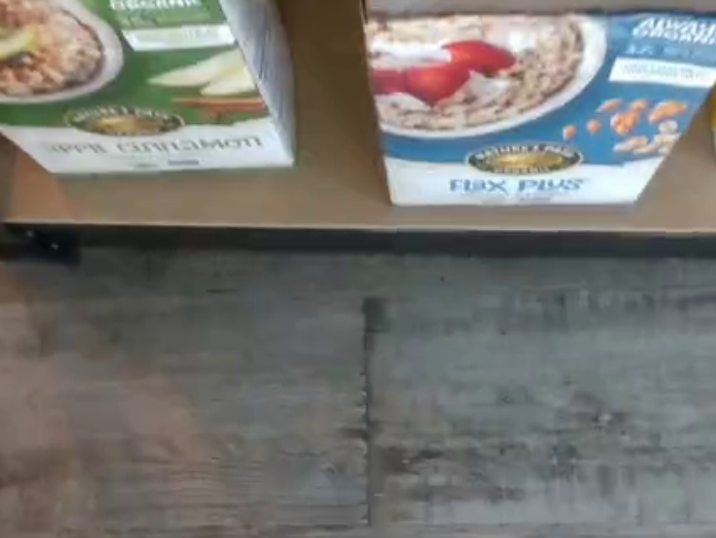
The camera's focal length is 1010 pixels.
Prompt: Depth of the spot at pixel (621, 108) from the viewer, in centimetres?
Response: 38.6 centimetres

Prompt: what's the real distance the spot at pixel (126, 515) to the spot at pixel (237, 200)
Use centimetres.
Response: 19.8 centimetres

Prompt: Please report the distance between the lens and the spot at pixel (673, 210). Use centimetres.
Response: 51.3 centimetres

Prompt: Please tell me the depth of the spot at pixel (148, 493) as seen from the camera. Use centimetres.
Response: 58.6 centimetres

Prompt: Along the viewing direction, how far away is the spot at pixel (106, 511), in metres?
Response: 0.587 metres

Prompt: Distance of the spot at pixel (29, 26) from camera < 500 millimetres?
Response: yes

